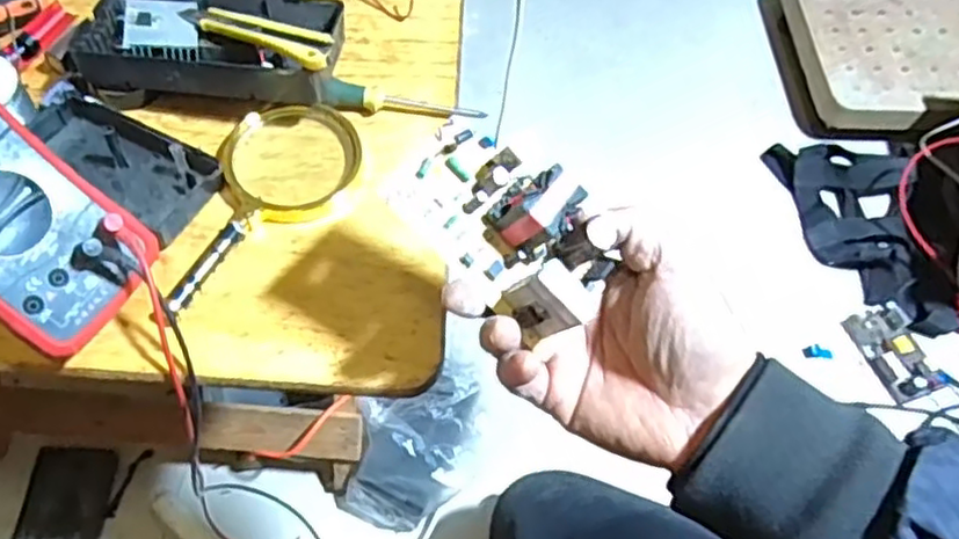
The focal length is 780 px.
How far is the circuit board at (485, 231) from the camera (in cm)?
36.9
